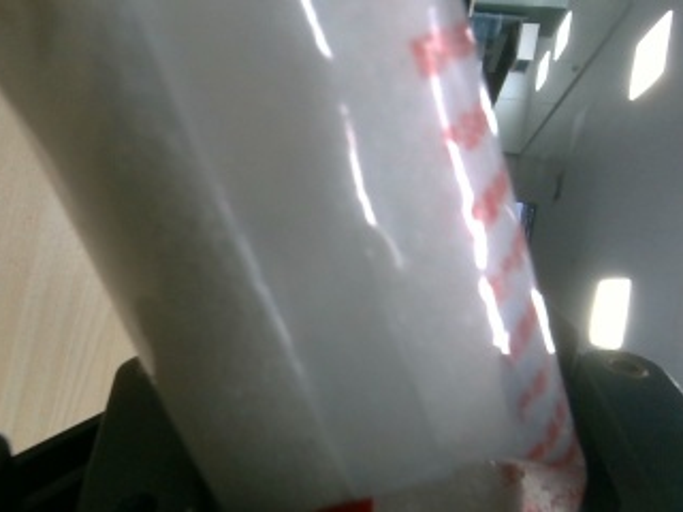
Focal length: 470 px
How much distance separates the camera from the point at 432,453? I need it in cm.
The camera is 6 centimeters from the point at 432,453.
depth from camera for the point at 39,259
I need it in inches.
Maybe 8 inches.
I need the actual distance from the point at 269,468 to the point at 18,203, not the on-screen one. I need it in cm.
About 18 centimeters apart.
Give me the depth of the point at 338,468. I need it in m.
Somewhere near 0.06 meters.
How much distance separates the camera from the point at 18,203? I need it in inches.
7 inches.
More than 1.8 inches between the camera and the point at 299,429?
yes
